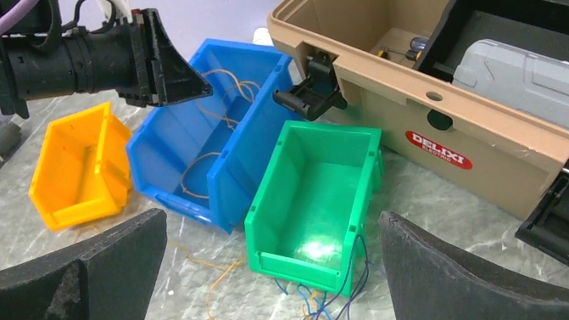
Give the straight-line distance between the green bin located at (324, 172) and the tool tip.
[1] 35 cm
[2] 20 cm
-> 1
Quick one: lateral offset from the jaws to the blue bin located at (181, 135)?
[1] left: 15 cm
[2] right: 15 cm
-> 1
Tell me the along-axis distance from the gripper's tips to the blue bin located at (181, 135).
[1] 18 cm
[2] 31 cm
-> 2
